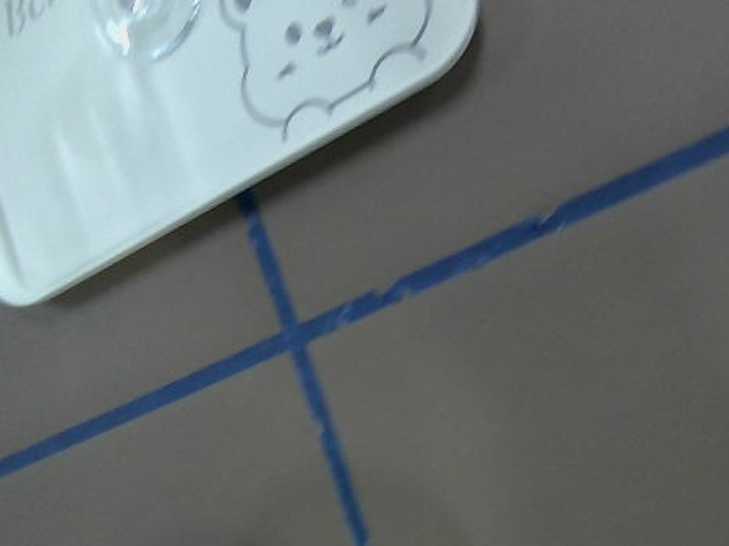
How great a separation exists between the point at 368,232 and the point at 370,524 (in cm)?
13.7

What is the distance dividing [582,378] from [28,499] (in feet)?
1.068

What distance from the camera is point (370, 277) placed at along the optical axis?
0.352 m

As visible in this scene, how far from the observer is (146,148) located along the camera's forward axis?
16.05 inches

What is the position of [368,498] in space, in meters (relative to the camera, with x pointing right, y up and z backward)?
(0.002, -0.106, -0.348)

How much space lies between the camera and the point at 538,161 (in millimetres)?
319

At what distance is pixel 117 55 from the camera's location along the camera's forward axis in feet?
1.372

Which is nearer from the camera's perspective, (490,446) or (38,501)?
(490,446)

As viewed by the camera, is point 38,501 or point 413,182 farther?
point 38,501

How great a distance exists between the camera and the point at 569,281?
31.2 cm

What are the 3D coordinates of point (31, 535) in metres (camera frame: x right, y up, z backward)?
(-0.191, -0.151, -0.438)

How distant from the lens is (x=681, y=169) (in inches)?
11.59

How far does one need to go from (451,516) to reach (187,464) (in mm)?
145

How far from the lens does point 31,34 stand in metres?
0.446

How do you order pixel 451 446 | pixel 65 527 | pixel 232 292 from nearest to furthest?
pixel 451 446
pixel 232 292
pixel 65 527

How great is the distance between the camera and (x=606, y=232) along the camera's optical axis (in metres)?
0.306

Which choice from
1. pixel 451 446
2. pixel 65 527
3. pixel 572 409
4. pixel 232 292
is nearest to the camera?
pixel 572 409

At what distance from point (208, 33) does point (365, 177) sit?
0.382 ft

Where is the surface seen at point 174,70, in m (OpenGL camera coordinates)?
(-0.097, 0.104, -0.402)

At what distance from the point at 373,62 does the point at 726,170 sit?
16.2 centimetres

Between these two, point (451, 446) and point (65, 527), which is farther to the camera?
point (65, 527)

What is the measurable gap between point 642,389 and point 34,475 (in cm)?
34.0

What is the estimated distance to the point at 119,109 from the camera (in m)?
0.417
